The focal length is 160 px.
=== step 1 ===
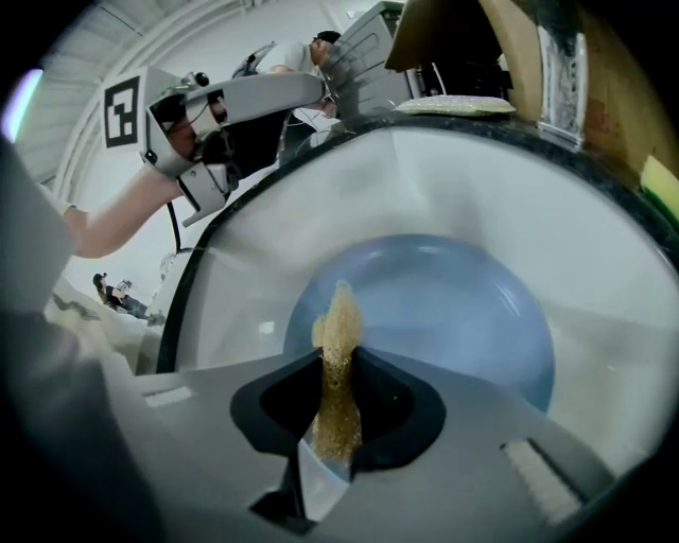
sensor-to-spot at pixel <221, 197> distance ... 122 millimeters
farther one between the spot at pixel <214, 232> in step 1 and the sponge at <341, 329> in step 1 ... the spot at pixel <214, 232> in step 1
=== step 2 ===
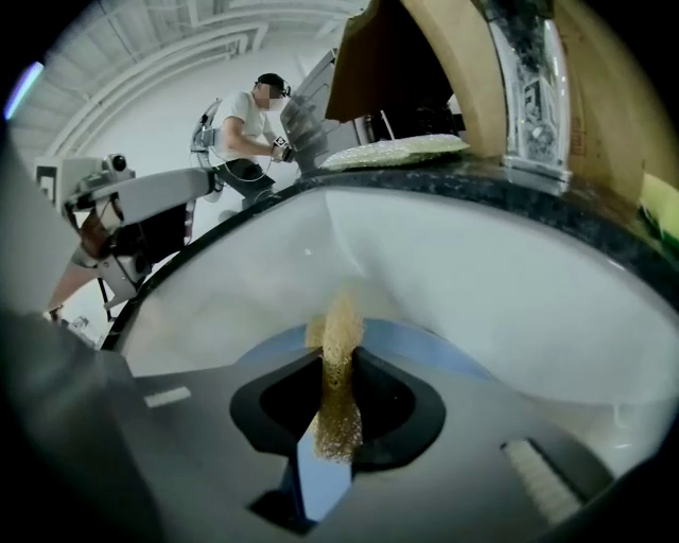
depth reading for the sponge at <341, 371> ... 89 millimeters
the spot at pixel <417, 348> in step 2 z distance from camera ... 132 millimeters
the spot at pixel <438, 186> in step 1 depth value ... 181 millimeters
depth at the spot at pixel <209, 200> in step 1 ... 119 millimeters
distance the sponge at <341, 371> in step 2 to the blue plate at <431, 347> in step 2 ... 92 millimeters
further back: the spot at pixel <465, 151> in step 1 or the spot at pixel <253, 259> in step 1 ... the spot at pixel <253, 259> in step 1
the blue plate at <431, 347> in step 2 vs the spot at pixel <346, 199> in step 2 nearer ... the blue plate at <431, 347> in step 2
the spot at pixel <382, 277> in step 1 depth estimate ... 193 millimeters
